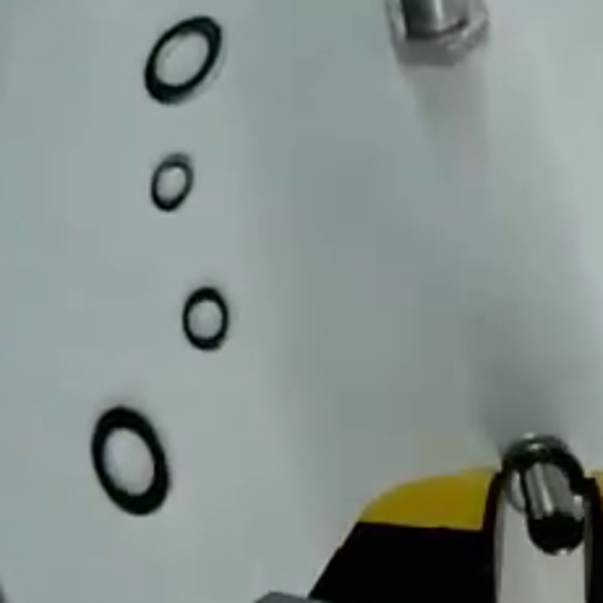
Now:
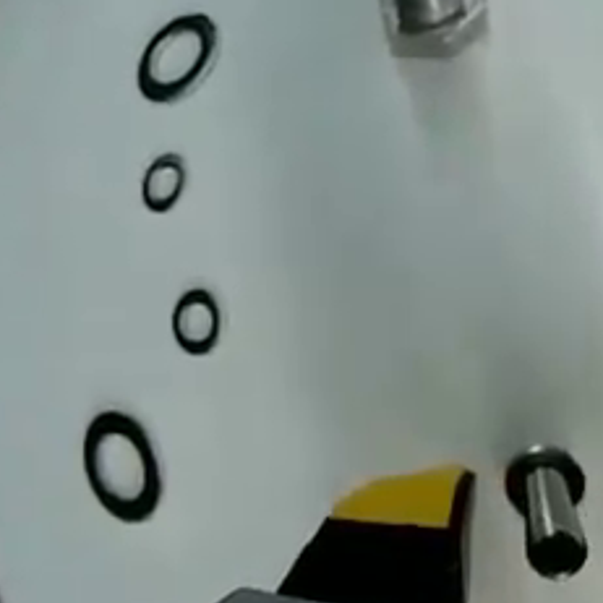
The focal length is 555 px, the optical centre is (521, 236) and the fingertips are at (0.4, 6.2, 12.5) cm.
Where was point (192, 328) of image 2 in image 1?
[201, 325]
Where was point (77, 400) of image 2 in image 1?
[84, 396]
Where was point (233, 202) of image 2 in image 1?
[241, 202]
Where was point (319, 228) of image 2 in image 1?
[326, 232]
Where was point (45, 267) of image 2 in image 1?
[50, 264]
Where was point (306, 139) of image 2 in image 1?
[314, 143]
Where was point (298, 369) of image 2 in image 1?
[306, 368]
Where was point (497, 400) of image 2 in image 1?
[490, 399]
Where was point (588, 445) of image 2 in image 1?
[581, 441]
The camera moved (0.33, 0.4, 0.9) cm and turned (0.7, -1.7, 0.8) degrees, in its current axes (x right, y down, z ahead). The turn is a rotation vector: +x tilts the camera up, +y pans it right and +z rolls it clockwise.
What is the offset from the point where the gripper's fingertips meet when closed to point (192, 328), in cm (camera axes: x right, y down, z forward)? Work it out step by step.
Same point in image 1: (201, 325)
Lens distortion: too large to triangulate
Depth ~ 13.9 cm
Right of the camera ~ -9.5 cm
Down from the camera ~ 2.7 cm
From the fingertips = (right, down, depth) - fingertips = (-9.5, 2.7, 13.9) - (0.4, 6.2, 12.5) = (-9.9, -3.5, 1.4) cm
Between the fingers? no
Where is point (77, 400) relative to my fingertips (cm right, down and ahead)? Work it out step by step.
Same point in image 1: (84, 396)
Lens distortion: too large to triangulate
Depth ~ 13.2 cm
Right of the camera ~ -14.5 cm
Down from the camera ~ 5.4 cm
From the fingertips = (right, down, depth) - fingertips = (-14.5, 5.4, 13.2) - (0.4, 6.2, 12.5) = (-14.9, -0.8, 0.7) cm
Between the fingers? no
